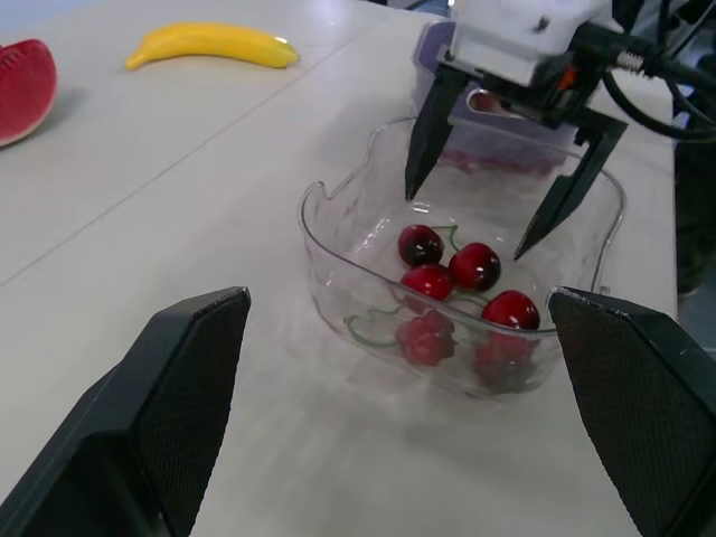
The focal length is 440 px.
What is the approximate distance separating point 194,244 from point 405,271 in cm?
14.3

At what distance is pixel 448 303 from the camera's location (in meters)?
0.265

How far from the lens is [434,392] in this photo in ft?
0.748

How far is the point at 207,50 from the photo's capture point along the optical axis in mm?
507

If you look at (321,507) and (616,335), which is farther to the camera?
(321,507)

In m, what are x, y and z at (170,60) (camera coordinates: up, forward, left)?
(0.237, 0.499, 0.216)

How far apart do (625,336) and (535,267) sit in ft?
0.770

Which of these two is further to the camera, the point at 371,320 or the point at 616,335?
the point at 371,320

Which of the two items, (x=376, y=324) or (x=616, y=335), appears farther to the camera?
(x=376, y=324)

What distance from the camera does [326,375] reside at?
233 millimetres

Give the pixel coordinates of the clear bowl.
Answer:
(319, 239)

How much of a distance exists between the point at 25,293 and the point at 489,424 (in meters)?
0.275

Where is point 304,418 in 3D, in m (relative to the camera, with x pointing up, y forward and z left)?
(-0.074, 0.215, 0.027)

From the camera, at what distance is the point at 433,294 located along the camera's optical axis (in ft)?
0.825

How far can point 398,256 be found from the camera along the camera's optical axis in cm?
29.6

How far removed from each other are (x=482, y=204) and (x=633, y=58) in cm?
15.6

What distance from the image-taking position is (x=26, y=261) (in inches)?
10.96

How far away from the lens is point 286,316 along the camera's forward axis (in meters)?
0.257
